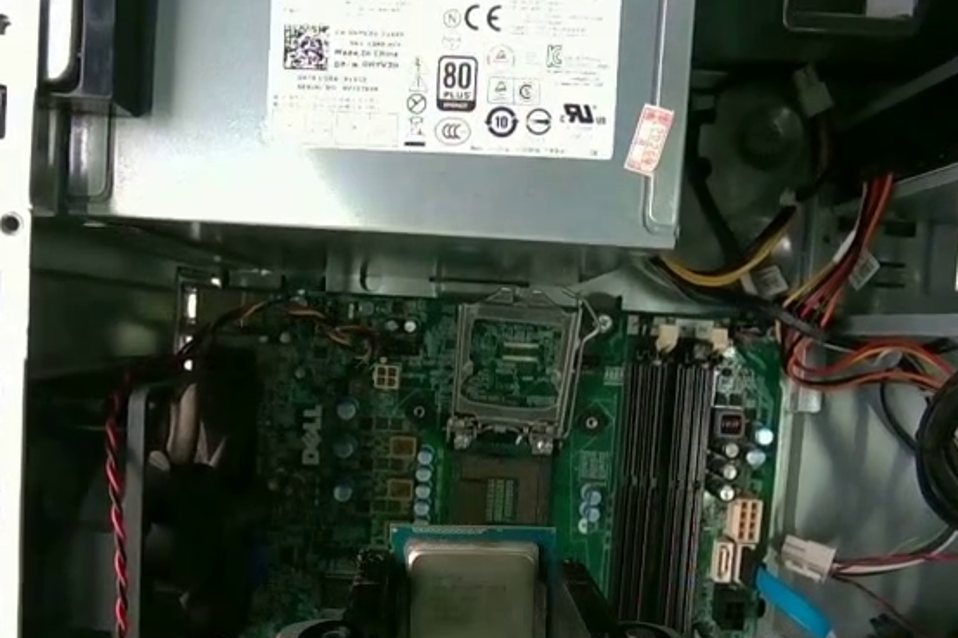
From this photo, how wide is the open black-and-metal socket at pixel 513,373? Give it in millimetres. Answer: The open black-and-metal socket at pixel 513,373: about 48 mm.
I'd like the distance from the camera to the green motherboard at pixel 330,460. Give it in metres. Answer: Maybe 0.301 m.
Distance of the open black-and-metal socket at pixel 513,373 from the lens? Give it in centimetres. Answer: I'd estimate 29.7 cm.
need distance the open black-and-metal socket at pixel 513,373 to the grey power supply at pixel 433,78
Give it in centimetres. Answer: roughly 16.2 cm
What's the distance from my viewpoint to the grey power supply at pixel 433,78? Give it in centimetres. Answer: 15.2 cm, roughly.
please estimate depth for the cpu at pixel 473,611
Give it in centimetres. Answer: I'd say 15.6 cm.
